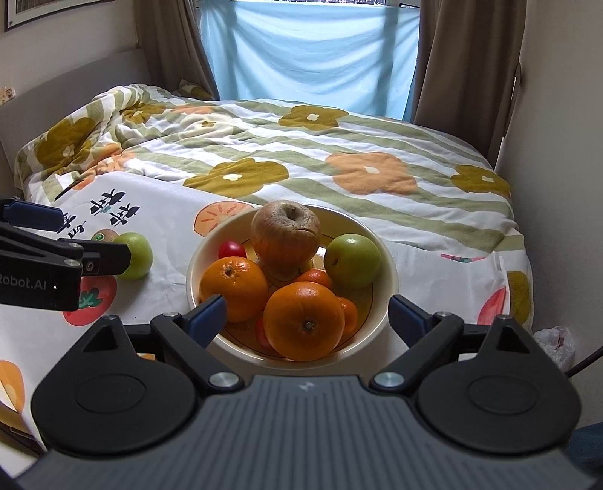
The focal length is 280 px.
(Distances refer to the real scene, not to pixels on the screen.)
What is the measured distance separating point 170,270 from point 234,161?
67.1 cm

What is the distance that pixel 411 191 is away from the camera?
0.767 m

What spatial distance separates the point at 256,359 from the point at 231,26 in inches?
71.05

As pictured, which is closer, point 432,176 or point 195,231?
point 195,231

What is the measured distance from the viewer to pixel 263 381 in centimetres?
5.7

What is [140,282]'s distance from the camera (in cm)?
28.0

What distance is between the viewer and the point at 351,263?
0.832 feet

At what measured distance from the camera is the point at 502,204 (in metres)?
0.676

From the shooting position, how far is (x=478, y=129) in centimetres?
115.7

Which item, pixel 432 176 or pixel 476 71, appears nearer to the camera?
pixel 432 176

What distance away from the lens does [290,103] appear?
1.259 m

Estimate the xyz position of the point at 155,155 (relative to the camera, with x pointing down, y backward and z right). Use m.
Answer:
(-0.297, -0.942, -0.576)

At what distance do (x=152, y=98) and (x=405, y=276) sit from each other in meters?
1.613

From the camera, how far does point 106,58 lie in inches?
41.94

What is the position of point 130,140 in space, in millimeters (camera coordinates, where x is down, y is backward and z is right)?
(-405, -1008, -759)

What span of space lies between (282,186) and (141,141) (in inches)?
29.96

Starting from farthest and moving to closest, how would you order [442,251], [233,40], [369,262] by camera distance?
1. [233,40]
2. [442,251]
3. [369,262]

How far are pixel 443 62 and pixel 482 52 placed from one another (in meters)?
0.215

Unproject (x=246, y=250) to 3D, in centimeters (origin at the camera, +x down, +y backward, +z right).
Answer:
(2.0, -31.4, -6.6)

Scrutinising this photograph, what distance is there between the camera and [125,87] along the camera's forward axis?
1.036 metres

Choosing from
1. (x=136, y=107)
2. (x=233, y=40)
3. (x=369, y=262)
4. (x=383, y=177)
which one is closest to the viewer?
(x=369, y=262)

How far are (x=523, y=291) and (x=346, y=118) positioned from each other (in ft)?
3.102

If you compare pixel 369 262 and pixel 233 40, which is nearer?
pixel 369 262
